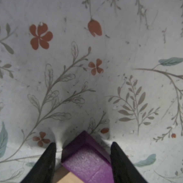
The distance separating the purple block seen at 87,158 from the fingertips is 1.0 centimetres.
